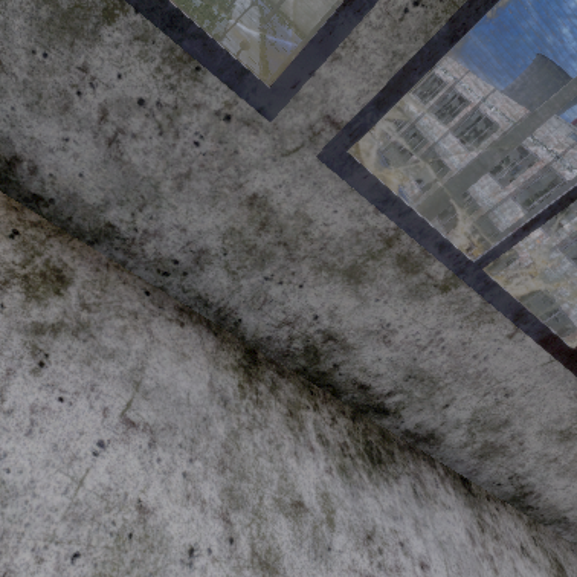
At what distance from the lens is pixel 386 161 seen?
3498 cm

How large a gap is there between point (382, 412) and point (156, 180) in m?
1.54

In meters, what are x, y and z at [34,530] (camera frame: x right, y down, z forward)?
(-0.56, 0.53, 1.09)

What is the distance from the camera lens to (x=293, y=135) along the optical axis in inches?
61.0

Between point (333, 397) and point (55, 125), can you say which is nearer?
point (55, 125)

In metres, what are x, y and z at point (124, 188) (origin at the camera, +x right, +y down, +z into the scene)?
(-0.57, -0.35, 1.63)

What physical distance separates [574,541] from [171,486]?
2931 millimetres

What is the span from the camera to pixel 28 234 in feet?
5.20

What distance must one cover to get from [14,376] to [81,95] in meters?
0.85

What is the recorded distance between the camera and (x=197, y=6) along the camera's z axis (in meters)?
30.1

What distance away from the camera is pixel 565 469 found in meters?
2.78

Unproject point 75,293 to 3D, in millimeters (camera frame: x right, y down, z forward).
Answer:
(-707, 12, 1579)

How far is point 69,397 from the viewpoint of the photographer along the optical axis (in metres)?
1.34

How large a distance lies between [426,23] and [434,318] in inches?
45.0

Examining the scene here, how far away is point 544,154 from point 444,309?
25791 millimetres

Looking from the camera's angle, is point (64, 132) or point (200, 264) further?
point (200, 264)

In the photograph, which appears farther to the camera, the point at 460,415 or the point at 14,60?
the point at 460,415

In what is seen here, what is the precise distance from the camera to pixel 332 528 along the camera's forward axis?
1.79 m

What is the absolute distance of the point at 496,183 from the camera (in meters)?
25.5

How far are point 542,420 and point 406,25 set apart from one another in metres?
2.00

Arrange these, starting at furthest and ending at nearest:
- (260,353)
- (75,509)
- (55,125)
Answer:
(260,353), (55,125), (75,509)

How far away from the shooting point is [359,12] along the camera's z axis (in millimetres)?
1334

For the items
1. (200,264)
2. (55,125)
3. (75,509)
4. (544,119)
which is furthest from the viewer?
(544,119)
